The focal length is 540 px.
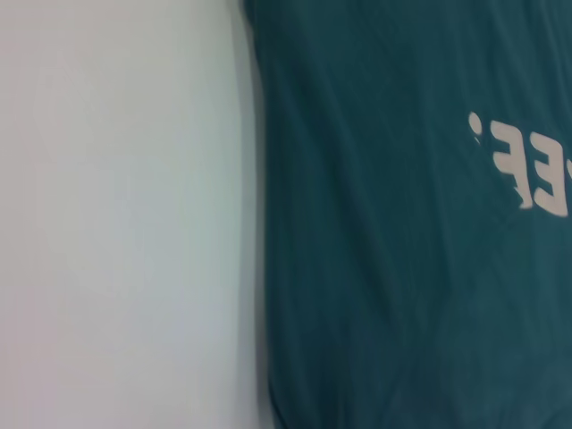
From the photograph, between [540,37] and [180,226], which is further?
[540,37]

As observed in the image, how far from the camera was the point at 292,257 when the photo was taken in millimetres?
242

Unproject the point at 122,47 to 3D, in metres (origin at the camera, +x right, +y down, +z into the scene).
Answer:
(-0.064, -0.070, 0.225)

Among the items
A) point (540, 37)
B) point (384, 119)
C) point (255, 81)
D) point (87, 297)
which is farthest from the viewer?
point (540, 37)

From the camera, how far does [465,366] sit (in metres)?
0.28

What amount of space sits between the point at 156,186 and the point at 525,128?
0.26 metres

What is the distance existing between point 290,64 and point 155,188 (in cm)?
9.2

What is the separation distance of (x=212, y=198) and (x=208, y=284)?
0.120 ft

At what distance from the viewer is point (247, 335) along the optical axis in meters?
0.22

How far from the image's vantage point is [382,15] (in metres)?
0.32

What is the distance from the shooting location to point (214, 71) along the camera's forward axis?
0.25m

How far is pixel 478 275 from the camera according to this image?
302 mm

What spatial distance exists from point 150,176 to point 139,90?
0.121 feet

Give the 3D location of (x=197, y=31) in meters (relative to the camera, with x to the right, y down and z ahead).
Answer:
(-0.037, -0.084, 0.247)

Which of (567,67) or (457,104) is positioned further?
(567,67)

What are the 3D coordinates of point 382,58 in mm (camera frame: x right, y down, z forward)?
(57, -89, 307)

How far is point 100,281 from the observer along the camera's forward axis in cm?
19.8

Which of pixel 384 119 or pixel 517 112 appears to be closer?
pixel 384 119

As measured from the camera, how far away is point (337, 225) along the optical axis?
0.852 feet

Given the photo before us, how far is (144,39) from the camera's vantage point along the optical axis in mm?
231

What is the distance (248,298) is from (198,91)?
0.09 m

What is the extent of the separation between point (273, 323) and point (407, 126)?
0.14m

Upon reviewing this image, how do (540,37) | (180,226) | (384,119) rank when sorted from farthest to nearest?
(540,37)
(384,119)
(180,226)
